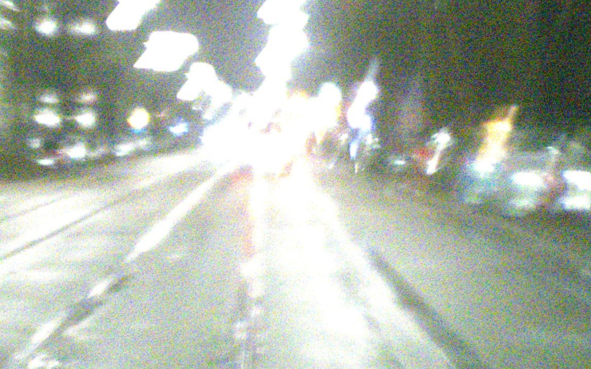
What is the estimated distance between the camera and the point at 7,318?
47.7ft

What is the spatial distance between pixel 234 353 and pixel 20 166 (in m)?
54.3

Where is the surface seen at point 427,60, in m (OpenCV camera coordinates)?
(5.44, -5.11, 74.11)

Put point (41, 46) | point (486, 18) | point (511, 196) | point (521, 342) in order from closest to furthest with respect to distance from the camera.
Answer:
point (521, 342) → point (511, 196) → point (486, 18) → point (41, 46)

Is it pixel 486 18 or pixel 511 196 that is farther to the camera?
pixel 486 18

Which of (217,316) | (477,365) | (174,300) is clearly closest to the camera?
(477,365)

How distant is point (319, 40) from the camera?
7434 centimetres

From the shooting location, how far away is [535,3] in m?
47.5

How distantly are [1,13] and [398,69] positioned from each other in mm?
16333

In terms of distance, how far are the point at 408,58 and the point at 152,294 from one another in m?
58.5

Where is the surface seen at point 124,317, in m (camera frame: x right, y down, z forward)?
(-1.45, 1.12, 15.19)

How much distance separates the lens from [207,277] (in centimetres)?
1872

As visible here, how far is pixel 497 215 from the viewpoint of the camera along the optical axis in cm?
3173

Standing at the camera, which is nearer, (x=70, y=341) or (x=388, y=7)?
(x=70, y=341)

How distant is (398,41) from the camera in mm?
74042

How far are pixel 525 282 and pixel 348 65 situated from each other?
2203 inches

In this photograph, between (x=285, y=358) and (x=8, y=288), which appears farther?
(x=8, y=288)

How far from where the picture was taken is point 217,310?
50.0 feet

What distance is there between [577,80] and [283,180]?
37.5ft

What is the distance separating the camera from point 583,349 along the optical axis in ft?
43.1

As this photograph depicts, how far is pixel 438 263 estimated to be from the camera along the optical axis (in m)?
20.6

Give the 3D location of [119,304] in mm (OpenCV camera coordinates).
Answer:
(-1496, 1018, 15325)

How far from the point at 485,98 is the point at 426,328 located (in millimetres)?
47499
